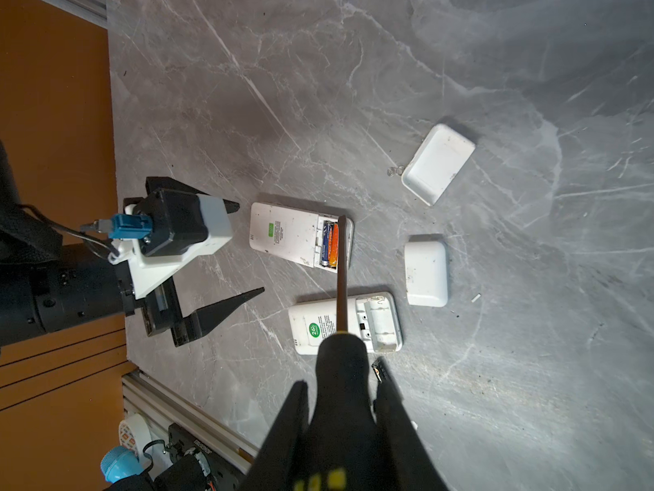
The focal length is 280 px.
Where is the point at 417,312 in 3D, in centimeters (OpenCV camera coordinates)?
(8.5, 5.9, 25.4)

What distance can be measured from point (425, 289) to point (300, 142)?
0.20m

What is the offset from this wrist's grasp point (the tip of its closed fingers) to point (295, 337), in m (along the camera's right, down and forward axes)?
(-0.040, 0.051, 0.227)

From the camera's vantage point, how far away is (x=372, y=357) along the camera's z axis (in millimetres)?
287

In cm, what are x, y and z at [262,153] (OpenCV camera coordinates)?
(-8.0, -10.8, 34.9)

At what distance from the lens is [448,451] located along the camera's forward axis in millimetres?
249

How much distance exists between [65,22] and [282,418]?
78.8 cm

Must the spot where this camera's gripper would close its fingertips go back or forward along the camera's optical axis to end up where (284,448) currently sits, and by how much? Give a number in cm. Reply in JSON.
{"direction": "back", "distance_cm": 2.8}

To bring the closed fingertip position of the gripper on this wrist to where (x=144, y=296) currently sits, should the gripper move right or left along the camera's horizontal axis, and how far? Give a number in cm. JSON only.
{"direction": "left", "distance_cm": 14.6}

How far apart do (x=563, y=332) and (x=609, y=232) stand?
72 mm

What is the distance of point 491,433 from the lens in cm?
22.6

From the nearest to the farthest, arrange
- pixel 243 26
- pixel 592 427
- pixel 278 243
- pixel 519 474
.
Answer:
pixel 592 427
pixel 519 474
pixel 278 243
pixel 243 26

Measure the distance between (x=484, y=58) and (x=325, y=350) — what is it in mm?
236

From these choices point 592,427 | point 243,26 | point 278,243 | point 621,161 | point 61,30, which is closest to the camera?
point 621,161

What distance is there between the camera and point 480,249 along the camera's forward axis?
21.8 centimetres

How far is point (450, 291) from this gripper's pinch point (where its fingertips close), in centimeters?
17.4

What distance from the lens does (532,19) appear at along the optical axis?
18.5cm

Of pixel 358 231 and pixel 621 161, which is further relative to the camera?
pixel 358 231

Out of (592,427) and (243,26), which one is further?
(243,26)

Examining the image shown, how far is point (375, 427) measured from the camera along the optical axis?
74 millimetres

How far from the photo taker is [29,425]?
55.7 cm

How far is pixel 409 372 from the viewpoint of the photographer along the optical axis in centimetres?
26.4

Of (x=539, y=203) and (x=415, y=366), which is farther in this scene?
(x=415, y=366)

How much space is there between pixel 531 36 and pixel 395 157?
12.4 centimetres

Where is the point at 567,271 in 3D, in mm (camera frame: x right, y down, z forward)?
(172, 17, 188)

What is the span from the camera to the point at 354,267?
0.29 m

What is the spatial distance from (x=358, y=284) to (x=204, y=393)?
0.35 metres
